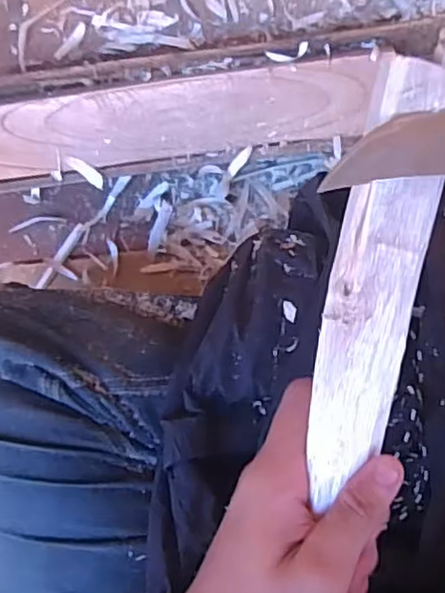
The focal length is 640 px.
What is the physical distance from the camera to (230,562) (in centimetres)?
25.5

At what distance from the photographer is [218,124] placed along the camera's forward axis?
0.544 meters

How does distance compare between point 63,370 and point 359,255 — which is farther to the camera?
point 63,370

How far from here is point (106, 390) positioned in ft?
1.298

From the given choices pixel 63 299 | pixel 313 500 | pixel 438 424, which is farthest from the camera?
pixel 63 299

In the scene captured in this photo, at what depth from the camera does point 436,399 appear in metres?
0.391

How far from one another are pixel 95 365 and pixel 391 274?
8.60 inches

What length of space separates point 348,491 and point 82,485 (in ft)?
0.640

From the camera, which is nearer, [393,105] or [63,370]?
[393,105]

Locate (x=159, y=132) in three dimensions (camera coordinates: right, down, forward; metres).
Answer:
(-0.049, -0.132, 0.553)

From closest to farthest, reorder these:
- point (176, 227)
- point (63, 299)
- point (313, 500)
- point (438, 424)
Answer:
point (313, 500)
point (438, 424)
point (63, 299)
point (176, 227)

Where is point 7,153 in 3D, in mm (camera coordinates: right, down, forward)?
(-180, -118, 583)

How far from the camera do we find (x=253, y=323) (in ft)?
1.303

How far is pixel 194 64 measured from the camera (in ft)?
1.764

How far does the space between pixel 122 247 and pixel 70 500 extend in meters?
0.276

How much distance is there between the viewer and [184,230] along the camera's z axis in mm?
591

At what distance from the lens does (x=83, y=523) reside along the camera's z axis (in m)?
0.390

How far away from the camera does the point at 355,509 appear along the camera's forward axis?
9.63 inches

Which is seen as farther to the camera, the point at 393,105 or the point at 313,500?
the point at 313,500

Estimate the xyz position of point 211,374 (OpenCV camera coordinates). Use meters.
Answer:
(-0.006, 0.049, 0.393)

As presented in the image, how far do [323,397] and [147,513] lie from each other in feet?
0.632

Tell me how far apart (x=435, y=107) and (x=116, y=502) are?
11.42 inches

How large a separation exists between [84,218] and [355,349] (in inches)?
16.52
